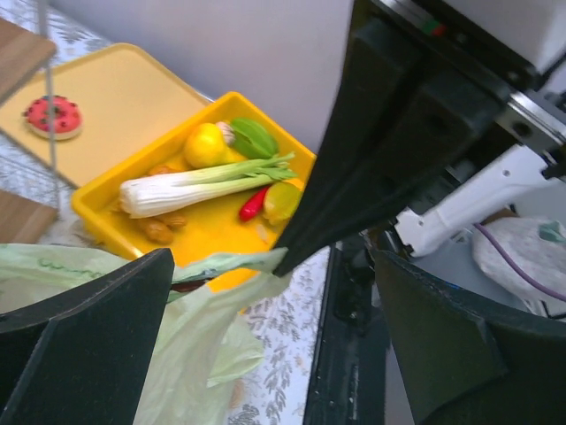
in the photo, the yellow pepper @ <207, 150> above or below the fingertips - Above
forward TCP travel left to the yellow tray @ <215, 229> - 24 cm
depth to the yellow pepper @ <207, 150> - 54 cm
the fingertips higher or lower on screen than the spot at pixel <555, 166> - Lower
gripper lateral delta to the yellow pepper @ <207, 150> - Left by 11 cm
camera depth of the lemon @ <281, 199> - 57 cm
